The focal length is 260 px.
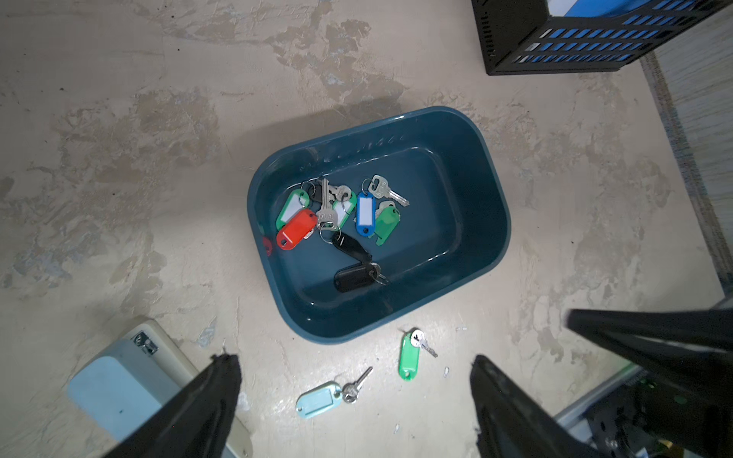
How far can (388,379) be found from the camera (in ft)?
0.927

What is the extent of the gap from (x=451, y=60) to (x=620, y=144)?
0.315 m

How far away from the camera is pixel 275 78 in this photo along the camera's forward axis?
0.288 m

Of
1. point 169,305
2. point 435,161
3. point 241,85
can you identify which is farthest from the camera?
point 435,161

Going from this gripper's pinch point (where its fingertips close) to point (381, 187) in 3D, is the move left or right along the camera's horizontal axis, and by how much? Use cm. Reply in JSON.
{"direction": "right", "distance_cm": 3.0}

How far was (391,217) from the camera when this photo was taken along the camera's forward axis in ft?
0.974

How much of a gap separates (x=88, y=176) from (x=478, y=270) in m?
0.381

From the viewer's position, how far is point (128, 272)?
0.237 m

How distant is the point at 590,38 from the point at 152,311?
58.0cm

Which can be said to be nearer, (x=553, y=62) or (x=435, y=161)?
(x=435, y=161)

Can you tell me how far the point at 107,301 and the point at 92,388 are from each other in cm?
8.3

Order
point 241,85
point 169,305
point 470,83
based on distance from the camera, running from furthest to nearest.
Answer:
point 470,83 > point 241,85 > point 169,305

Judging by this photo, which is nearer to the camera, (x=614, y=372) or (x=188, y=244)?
(x=188, y=244)

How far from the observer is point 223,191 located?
0.863ft

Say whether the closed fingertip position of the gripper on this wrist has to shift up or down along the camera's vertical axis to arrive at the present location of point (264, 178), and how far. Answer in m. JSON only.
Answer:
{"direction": "up", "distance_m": 0.085}

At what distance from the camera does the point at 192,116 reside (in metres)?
0.264

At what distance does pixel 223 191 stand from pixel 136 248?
9.0 cm

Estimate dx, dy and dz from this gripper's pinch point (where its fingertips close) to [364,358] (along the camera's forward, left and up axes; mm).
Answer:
(184, -10, -88)

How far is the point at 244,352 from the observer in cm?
25.2

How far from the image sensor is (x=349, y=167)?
11.61 inches

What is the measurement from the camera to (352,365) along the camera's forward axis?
27.5 cm

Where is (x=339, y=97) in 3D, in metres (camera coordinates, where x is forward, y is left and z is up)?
(0.302, 0.019, 0.137)

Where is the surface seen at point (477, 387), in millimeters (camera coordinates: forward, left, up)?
(94, -45, -57)

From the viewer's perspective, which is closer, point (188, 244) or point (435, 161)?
point (188, 244)

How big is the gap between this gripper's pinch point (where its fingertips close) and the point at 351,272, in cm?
18.5

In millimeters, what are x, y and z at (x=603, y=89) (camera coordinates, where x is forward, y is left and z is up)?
(414, -402, 201)

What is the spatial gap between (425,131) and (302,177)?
14.6 centimetres
